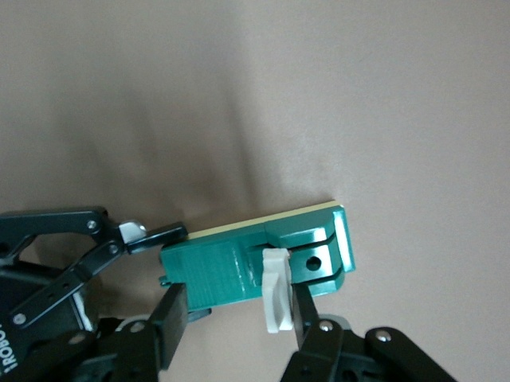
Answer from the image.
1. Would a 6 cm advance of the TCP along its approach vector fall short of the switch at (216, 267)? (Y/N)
N
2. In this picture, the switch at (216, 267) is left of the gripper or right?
Left.
